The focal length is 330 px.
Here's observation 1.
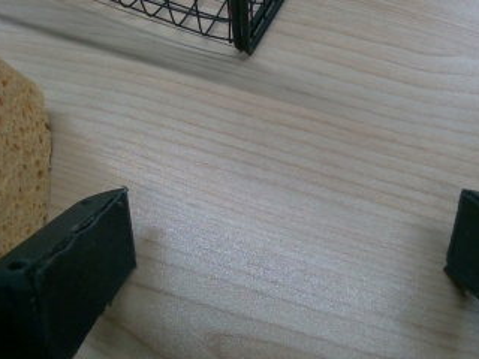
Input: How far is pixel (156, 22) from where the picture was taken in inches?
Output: About 6 inches.
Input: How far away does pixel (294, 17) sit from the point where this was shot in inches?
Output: The camera is 6 inches from pixel (294, 17).
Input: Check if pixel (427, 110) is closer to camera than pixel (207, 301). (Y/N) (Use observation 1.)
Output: N
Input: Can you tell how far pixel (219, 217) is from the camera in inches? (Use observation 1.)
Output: Depth: 4 inches.
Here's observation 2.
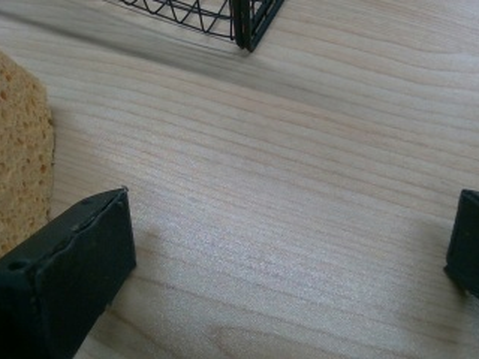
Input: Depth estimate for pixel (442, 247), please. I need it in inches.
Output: 4 inches or so.
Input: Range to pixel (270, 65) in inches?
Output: 5 inches from the camera.
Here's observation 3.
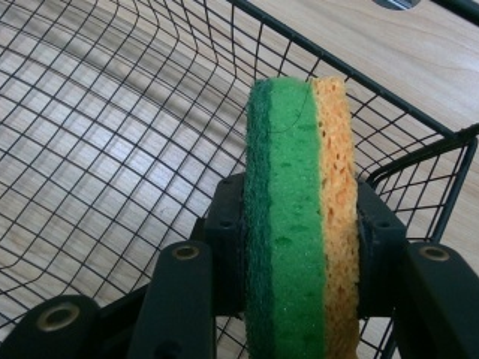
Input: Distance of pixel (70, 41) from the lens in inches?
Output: 8 inches.
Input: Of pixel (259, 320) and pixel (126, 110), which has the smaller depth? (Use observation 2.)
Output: Pixel (259, 320) is closest.
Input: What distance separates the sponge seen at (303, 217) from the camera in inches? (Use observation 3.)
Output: Maybe 3 inches.
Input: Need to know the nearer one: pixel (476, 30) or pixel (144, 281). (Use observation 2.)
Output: I'd say pixel (144, 281).
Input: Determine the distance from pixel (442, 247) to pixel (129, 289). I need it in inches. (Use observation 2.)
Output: It comes to 4 inches.
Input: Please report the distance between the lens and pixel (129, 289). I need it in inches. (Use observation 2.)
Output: Around 4 inches.
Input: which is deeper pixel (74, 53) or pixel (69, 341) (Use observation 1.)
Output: Pixel (74, 53), it's more distant.
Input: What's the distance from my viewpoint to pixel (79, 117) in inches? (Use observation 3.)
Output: Looks like 7 inches.
